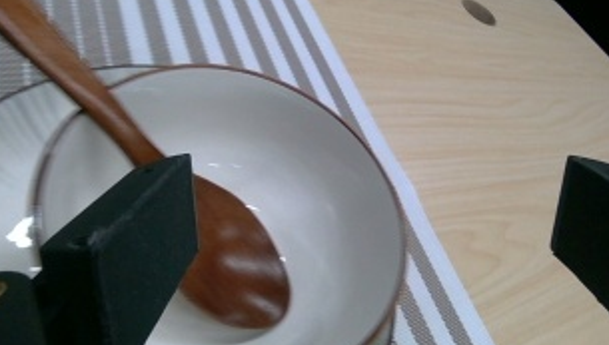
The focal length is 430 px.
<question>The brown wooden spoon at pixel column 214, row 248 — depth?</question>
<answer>16.2 cm</answer>
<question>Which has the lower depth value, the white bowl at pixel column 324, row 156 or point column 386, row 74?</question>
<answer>the white bowl at pixel column 324, row 156</answer>
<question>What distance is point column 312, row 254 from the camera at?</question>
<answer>18.7 cm</answer>
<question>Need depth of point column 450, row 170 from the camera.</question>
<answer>30.7 cm</answer>
